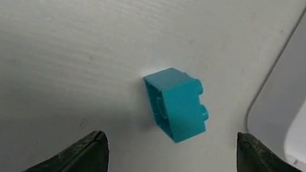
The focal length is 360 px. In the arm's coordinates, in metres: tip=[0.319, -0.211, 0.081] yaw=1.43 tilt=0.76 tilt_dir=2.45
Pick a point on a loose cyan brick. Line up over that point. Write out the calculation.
Loose cyan brick: at (177, 107)
Going straight down, the gripper lands at: (123, 101)
Offset right in the image ~ 0.020 m
Offset up in the image ~ 0.003 m
Image right, in the arm's axes = (cos(yaw), sin(yaw)) = (cos(1.43), sin(1.43)) = (0.140, 0.990)
Image up, in the arm's axes = (-sin(yaw), cos(yaw)) = (-0.990, 0.140)
Move = offset right * image right + offset up * image up = 0.020 * (0.140, 0.990) + 0.003 * (-0.990, 0.140) = (0.000, 0.020) m
Goal = tip + move = (0.319, -0.211) + (0.000, 0.020) = (0.319, -0.191) m
Length of the move = sqrt(0.000**2 + 0.020**2) = 0.02000 m
Lined up already (within 0.02 m)? 0.02000 >= 0.02, so no
